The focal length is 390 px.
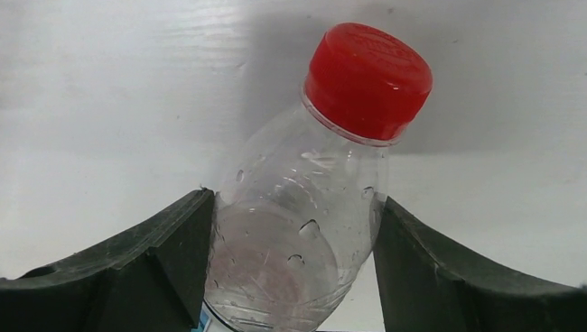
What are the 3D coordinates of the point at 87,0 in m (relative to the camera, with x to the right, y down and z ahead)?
(-0.075, -0.061, 0.143)

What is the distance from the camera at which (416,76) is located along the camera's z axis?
0.314 feet

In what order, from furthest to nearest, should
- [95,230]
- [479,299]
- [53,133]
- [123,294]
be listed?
[95,230]
[53,133]
[123,294]
[479,299]

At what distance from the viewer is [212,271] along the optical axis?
0.125 metres

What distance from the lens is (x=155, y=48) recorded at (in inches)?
5.96

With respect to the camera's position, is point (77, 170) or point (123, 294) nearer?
point (123, 294)

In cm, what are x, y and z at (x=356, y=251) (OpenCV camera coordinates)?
(1.9, 2.5, 11.6)

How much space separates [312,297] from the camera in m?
0.118

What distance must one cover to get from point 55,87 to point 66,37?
2.6 centimetres

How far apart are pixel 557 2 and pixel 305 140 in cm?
9.7

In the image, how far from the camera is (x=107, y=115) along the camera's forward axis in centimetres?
17.4

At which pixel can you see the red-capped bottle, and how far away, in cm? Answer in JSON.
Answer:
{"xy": [301, 205], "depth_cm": 10.9}

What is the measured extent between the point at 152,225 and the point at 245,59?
0.074 m

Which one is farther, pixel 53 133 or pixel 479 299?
pixel 53 133

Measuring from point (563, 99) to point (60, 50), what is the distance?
0.197 m

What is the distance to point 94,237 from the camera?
0.230m

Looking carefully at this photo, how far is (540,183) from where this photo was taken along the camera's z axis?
16.8 cm

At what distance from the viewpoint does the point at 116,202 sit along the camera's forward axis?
0.209 metres
